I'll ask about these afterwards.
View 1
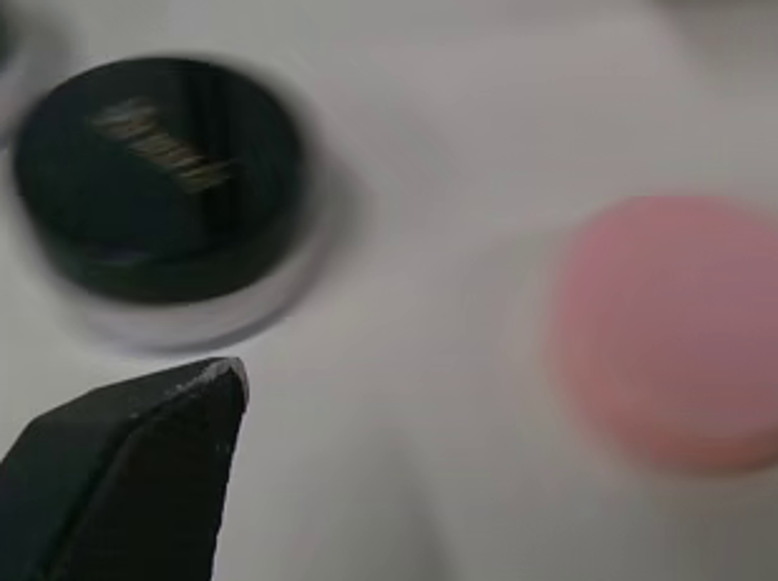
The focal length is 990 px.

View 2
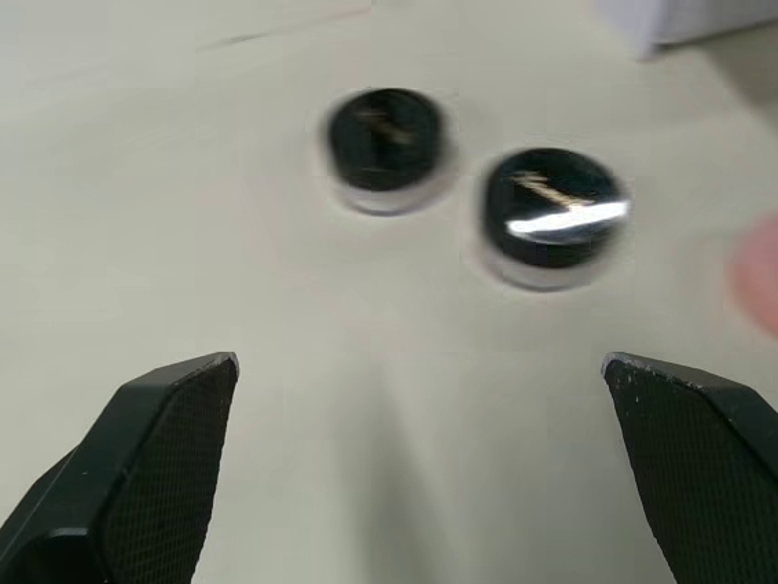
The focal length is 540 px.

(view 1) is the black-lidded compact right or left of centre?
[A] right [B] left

[B]

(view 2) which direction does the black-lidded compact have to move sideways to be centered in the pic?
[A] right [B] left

[B]

